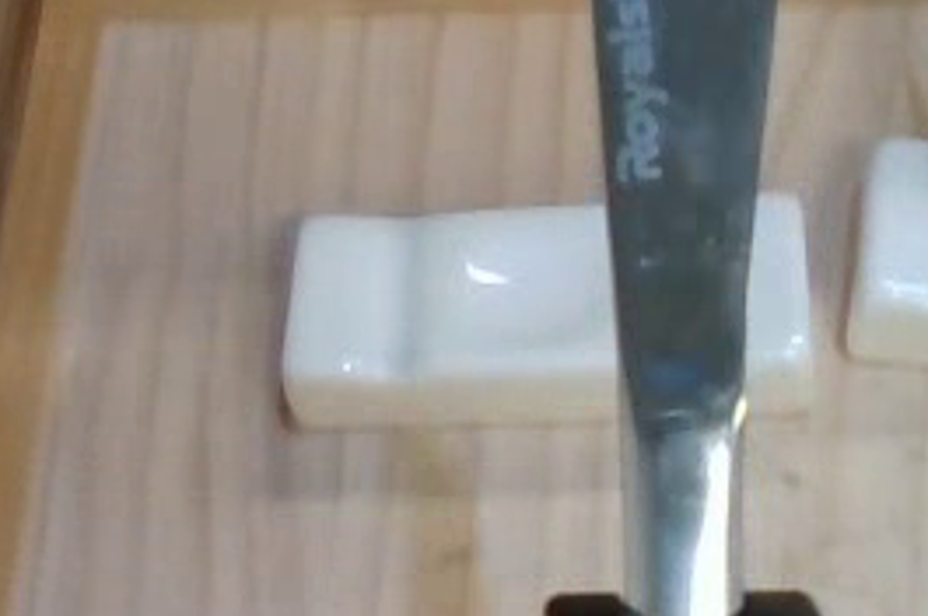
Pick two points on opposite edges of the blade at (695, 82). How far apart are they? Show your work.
True span ≈ 1.3 cm
Opposite edges: (598, 84), (763, 81)
Apparent span = √((763 - 598)² + (84 - 81)²) = 165 px
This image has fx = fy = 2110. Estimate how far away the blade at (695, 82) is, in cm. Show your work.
Depth = focal length × true span / apparent span = 2110 × 1.3 / 165 = 16.6 cm
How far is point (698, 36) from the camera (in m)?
0.173
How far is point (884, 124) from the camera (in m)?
0.445
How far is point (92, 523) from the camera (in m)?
0.443
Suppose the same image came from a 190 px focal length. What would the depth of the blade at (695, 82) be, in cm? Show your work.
Depth = focal length × true span / apparent span = 190 × 1.3 / 165 = 1.5 cm
